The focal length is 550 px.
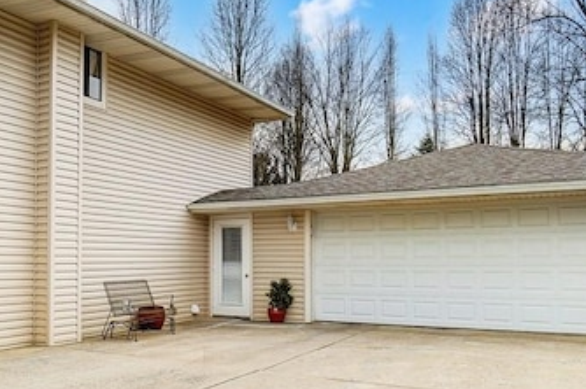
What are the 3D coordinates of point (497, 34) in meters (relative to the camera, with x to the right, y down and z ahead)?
(6.71, -5.22, 19.01)

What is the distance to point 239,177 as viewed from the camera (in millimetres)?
12241

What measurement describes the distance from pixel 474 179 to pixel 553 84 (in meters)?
12.2

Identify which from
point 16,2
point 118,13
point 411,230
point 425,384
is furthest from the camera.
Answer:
point 118,13

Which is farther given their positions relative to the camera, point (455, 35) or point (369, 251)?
point (455, 35)

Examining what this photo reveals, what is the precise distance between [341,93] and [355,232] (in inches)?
420

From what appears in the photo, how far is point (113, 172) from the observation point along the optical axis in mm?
8833

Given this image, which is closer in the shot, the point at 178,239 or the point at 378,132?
the point at 178,239

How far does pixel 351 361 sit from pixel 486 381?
5.13ft

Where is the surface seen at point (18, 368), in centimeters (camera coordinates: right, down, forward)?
(-302, 192, 579)

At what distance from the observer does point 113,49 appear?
28.7 ft

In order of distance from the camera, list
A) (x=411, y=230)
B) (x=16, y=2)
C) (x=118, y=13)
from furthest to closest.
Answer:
1. (x=118, y=13)
2. (x=411, y=230)
3. (x=16, y=2)

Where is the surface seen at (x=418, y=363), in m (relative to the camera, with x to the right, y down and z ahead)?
(1.42, 1.93, 6.15)

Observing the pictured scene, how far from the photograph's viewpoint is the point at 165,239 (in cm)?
997

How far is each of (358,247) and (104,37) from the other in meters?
5.39

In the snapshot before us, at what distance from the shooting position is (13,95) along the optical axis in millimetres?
7526

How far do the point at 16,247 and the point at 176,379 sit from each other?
3522 mm

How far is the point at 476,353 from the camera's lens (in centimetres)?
679

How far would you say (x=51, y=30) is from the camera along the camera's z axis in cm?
776

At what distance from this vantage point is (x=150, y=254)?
9536mm

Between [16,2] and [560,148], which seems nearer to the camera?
[16,2]

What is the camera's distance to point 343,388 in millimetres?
4980

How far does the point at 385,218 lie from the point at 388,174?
1.03 m
